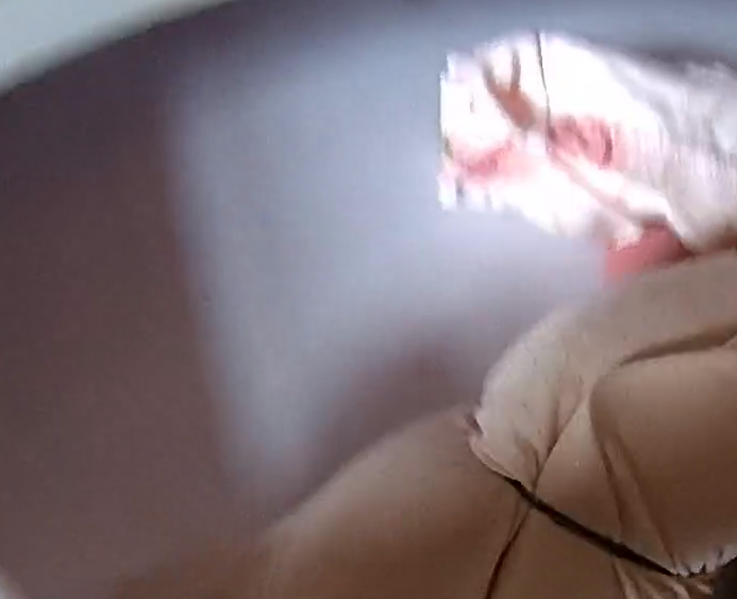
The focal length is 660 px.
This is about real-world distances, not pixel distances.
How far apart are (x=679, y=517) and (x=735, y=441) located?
0.016m

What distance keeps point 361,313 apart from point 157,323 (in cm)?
6.4

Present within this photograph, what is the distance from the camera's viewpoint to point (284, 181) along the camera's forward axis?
218 millimetres

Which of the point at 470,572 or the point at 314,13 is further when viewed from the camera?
the point at 314,13

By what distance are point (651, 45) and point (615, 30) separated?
0.016 meters

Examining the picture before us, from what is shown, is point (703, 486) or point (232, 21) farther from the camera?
point (232, 21)

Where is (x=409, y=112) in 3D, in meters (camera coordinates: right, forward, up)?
(0.013, 0.227, 0.068)

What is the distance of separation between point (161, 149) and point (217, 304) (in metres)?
0.069

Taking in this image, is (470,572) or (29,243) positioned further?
(29,243)

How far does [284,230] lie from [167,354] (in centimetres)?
5.4

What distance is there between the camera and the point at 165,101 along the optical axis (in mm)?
236

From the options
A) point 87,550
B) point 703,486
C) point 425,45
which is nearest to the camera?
point 703,486

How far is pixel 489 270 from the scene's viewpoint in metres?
0.201

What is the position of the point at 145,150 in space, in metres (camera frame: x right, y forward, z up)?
(-0.081, 0.228, 0.058)

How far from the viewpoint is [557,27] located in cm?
24.3

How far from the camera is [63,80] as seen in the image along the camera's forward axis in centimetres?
24.4

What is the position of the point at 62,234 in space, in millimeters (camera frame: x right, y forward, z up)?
(-108, 216, 29)

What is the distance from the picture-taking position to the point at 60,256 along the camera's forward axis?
8.35 inches

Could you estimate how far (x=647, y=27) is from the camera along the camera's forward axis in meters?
0.246

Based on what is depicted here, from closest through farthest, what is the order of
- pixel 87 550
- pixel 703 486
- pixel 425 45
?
1. pixel 703 486
2. pixel 87 550
3. pixel 425 45

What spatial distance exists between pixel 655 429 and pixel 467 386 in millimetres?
92

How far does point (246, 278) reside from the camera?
0.205 meters

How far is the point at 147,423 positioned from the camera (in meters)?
0.188
